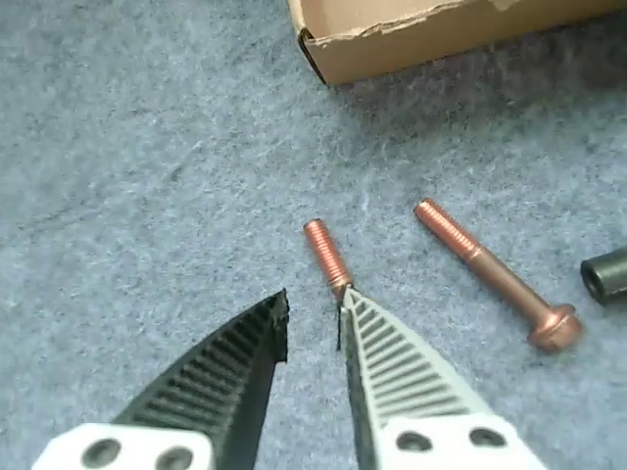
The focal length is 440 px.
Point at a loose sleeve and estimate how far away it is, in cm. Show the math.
Position in the image: (607, 275)
Edge pixels: (601, 255), (617, 300)
Apparent size = √((617 − 601)² + (300 − 255)²) = 48 px
Physical size ≈ 1.6 cm
Depth = focal length × physical size / apparent size = 440 × 1.6 / 48 = 14.7 cm
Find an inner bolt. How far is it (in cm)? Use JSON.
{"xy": [485, 275], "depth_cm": 16.8}
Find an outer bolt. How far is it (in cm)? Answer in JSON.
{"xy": [325, 257], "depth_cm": 18.5}
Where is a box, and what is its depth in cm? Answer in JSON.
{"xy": [392, 44], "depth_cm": 14.8}
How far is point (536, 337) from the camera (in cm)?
16.3
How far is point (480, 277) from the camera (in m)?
0.17
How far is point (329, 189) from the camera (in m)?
0.19
